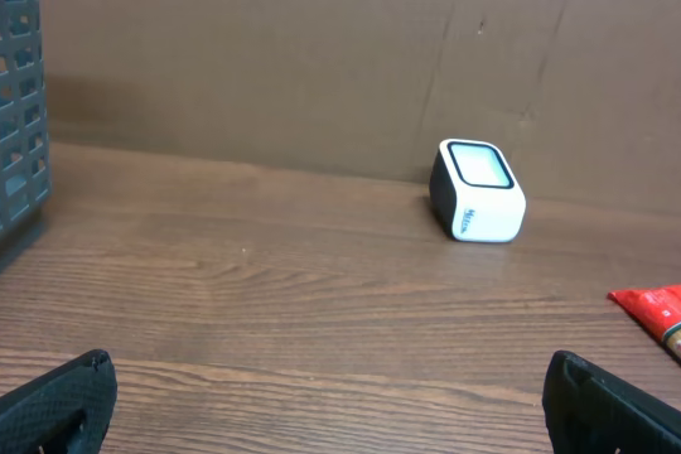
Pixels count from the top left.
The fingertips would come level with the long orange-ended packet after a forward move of 23 cm.
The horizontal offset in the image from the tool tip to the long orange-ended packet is 33 cm right.
